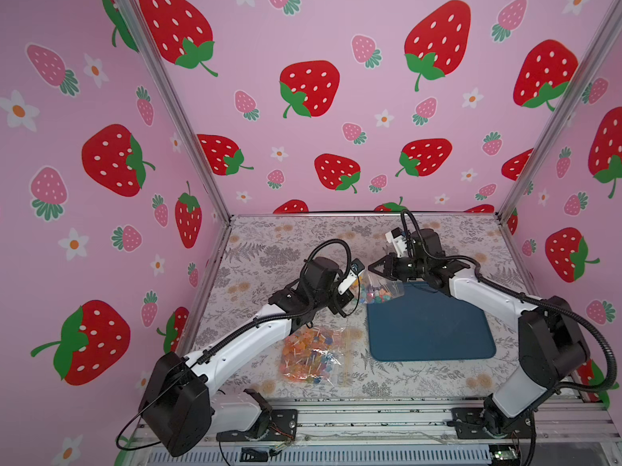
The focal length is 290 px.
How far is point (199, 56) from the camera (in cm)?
80.8
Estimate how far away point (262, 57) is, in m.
0.82
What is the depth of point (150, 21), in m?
0.74
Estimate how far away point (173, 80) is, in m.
0.85
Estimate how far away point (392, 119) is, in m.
0.97
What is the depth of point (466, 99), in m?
0.91
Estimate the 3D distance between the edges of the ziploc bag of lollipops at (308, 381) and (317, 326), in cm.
15.5
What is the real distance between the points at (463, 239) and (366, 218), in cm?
40.5
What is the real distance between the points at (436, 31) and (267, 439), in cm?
114.2
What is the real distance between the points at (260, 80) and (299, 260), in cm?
60.4
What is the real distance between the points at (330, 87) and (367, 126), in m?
0.17
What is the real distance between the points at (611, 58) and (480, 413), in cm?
100.8
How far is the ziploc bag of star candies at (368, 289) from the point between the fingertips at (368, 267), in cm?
11.0
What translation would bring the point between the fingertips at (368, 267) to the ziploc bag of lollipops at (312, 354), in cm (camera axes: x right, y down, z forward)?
-16.3, 25.7, 0.5
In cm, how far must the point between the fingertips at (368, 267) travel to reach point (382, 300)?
12.5
